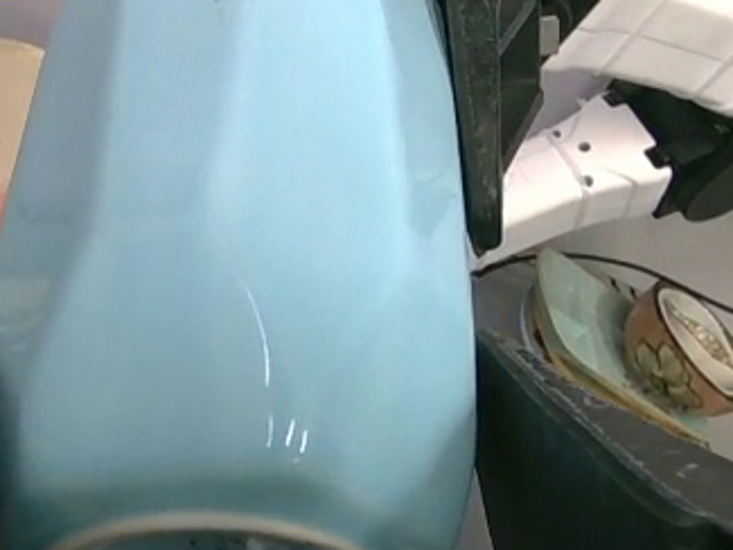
1. Is the distance from the camera to point 147,442 smaller than the distance from the camera to point 172,30?
Yes
2. Is the distance from the camera to point 12,98 smaller than the distance from the camera to point 332,539?
No
3. Is the distance from the camera to point 55,391 smaller than the distance from the camera to point 438,183?
Yes
4. I want to know how far point 91,526 is from the camera. In centimetres, please.
9.9
